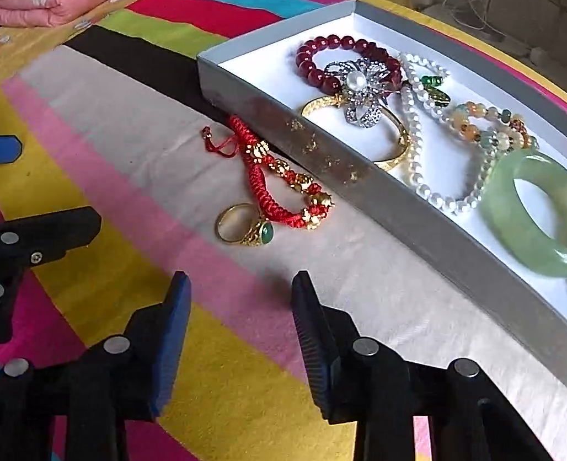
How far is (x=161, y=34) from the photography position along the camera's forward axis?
0.836ft

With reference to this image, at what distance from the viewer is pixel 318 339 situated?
0.280ft

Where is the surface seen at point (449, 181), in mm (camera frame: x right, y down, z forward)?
(90, -24, 166)

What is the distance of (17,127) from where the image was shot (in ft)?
0.607

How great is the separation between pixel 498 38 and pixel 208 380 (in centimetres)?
92.4

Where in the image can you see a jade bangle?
(539, 215)

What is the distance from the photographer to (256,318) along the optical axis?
12.7 cm

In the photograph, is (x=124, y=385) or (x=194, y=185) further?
(x=194, y=185)

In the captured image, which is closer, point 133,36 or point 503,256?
point 503,256

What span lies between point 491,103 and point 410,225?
16.1 centimetres

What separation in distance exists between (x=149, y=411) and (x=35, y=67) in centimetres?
33.4

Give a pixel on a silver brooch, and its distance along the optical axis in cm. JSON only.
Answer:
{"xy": [360, 89], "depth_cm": 17.5}

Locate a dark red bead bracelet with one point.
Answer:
(322,43)

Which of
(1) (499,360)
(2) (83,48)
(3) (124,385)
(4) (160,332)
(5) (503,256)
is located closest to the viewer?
(3) (124,385)

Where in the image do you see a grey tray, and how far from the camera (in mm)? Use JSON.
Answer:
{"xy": [349, 160], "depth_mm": 137}

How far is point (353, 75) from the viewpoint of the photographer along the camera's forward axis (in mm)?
173

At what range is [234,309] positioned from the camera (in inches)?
5.06

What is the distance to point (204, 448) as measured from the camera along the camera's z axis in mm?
99

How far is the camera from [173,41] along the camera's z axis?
9.67 inches

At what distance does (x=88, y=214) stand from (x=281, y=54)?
0.170m

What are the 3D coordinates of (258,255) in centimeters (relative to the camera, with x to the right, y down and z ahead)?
(-1.0, 1.0, 14.2)

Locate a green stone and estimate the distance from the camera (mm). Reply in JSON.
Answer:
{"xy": [244, 224], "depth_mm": 149}

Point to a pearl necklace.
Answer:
(415, 160)
